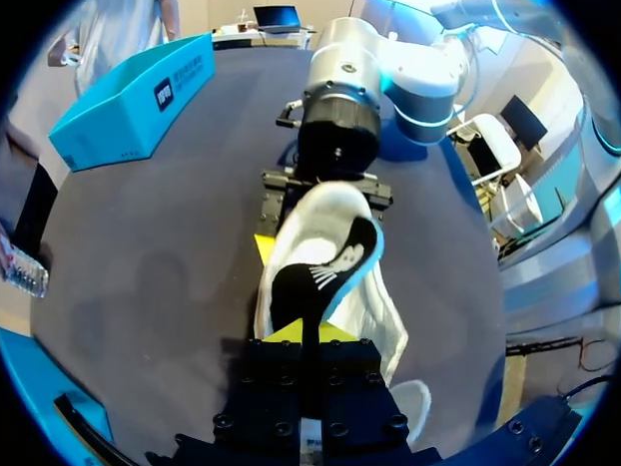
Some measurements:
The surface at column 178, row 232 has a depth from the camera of 9 in.
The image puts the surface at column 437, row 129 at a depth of 10 in.
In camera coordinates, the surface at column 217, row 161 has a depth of 11 in.
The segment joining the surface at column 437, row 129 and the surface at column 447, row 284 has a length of 9 in.
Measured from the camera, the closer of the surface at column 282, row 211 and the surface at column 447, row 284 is the surface at column 282, row 211.
